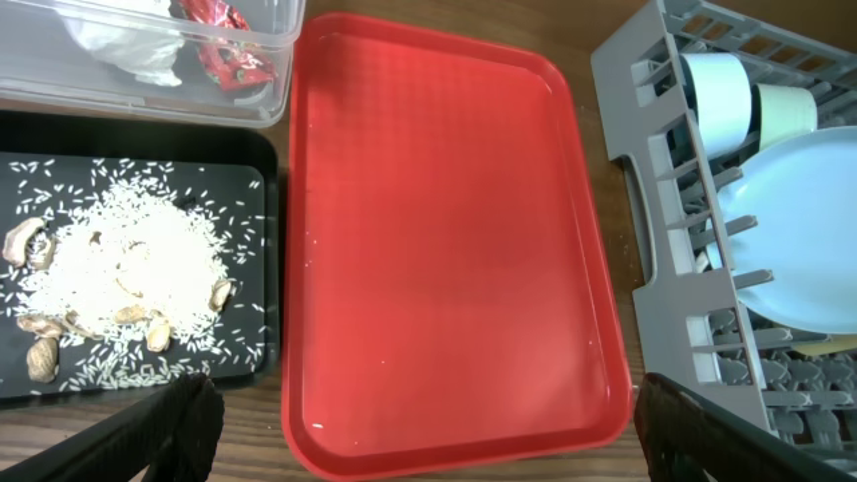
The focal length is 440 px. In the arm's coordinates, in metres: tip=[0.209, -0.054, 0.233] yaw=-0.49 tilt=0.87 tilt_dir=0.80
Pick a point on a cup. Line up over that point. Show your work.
Cup: at (715, 75)
Spot straight below the gripper: (318, 403)
Gap right in the picture ~ 0.319 m
Gap up in the picture ~ 0.288 m
Picture right, in the arm's axes = (cos(yaw), sin(yaw)) = (cos(-0.49), sin(-0.49)) = (0.882, -0.471)
Picture up, in the arm's axes = (-sin(yaw), cos(yaw)) = (0.471, 0.882)
Move = gap right * picture right + gap up * picture up = 0.319 * (0.882, -0.471) + 0.288 * (0.471, 0.882) = (0.417, 0.104) m
Goal = tip + move = (0.209, -0.054) + (0.417, 0.104) = (0.626, 0.050) m
Distance to move = sqrt(0.417**2 + 0.104**2) = 0.430 m
Already lined up (within 0.02 m)? 0.430 >= 0.02, so no
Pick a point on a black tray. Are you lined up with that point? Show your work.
Black tray: at (70, 139)
Spot straight below the gripper: (318, 403)
Gap right in the picture ~ -0.191 m
Gap up in the picture ~ 0.169 m
Picture right, in the arm's axes = (cos(yaw), sin(yaw)) = (cos(-0.49), sin(-0.49)) = (0.882, -0.471)
Picture up, in the arm's axes = (-sin(yaw), cos(yaw)) = (0.471, 0.882)
Move = gap right * picture right + gap up * picture up = -0.191 * (0.882, -0.471) + 0.169 * (0.471, 0.882) = (-0.089, 0.239) m
Goal = tip + move = (0.209, -0.054) + (-0.089, 0.239) = (0.120, 0.185) m
Distance to move = sqrt((-0.089)**2 + 0.239**2) = 0.255 m
Lined up (within 0.02 m)? 0.255 >= 0.02, so no
